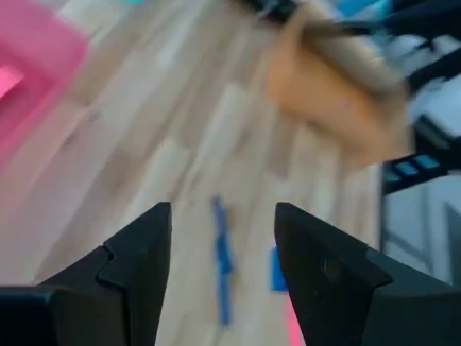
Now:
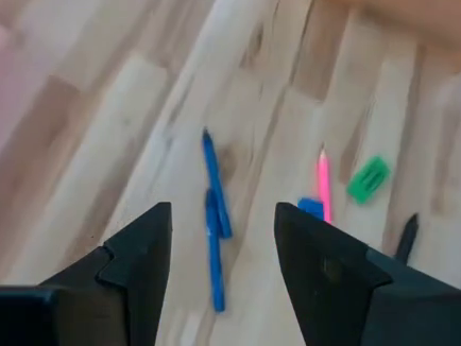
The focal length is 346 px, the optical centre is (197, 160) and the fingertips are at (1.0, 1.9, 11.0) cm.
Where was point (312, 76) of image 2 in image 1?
[278, 164]
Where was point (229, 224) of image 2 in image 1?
[232, 261]
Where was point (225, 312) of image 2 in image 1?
[229, 326]
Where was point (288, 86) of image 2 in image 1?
[263, 169]
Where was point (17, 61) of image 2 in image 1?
[91, 134]
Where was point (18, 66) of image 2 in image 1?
[93, 136]
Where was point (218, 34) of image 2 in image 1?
[220, 128]
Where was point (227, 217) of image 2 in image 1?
[230, 255]
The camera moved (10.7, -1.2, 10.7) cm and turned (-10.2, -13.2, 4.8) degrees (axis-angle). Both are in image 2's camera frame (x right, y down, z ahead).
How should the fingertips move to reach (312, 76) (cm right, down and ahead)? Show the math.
Same point in image 1: (278, 164)
Lens distortion: small
Corrected for the turn = (278, 164) rotated by (10.2, 13.2, -4.8) degrees = (368, 88)
Disparity in x = 368 - 312 = 56 px
Pixels from centre = 368 - 197 = 171 px
Depth = (focal length * move right - pixels from centre * move ahead) / disparity = (346 * 10.7 - 171 * 10.7) / 56 = (3702.2 - 1829.7) / 56 = 1872.5 / 56 = 33.4 cm
Right of the camera = (x - centre x) * depth / focal length = (312 - 197) * 33.4 / 346 = 11.1 cm
Down from the camera = (y - centre y) * depth / focal length = (76 - 160) * 33.4 / 346 = -8.1 cm
From the fingertips = (right, down, depth) - fingertips = (11.1, -8.1, 33.4) - (1.0, 1.9, 11.0) = (10.1, -10.0, 22.4) cm
Would closing now pinch that exact spot? no
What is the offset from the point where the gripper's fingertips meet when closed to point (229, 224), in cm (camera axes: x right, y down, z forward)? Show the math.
Same point in image 1: (232, 261)
Lens distortion: small
Corrected for the turn = (232, 261) rotated by (10.2, 13.2, -4.8) degrees = (319, 193)
Disparity in x = 319 - 229 = 90 px
Pixels from centre = 319 - 197 = 122 px
Depth = (focal length * move right - pixels from centre * move ahead) / disparity = (346 * 10.7 - 122 * 10.7) / 90 = (3702.2 - 1305.4) / 90 = 2396.8 / 90 = 26.6 cm
Right of the camera = (x - centre x) * depth / focal length = (229 - 197) * 26.6 / 346 = 2.5 cm
Down from the camera = (y - centre y) * depth / focal length = (224 - 160) * 26.6 / 346 = 4.9 cm
From the fingertips = (right, down, depth) - fingertips = (2.5, 4.9, 26.6) - (1.0, 1.9, 11.0) = (1.5, 3.0, 15.6) cm
Would closing now pinch that exact spot? no
